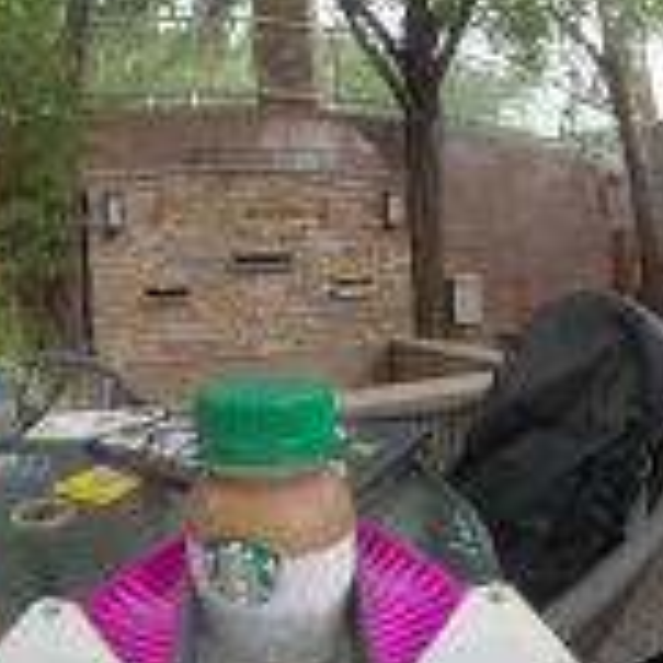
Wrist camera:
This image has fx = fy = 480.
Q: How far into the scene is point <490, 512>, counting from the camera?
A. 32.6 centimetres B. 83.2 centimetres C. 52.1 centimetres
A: C.
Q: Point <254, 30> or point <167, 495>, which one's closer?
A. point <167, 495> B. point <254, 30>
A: A.
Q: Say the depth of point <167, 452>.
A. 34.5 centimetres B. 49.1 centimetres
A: B.
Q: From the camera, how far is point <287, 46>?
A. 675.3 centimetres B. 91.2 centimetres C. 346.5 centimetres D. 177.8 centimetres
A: C.
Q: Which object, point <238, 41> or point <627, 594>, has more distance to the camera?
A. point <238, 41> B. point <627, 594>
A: A.
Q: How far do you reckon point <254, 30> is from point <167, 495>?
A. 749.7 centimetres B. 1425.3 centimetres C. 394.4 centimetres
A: C.
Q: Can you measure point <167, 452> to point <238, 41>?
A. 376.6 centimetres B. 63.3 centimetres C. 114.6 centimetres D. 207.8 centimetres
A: A.
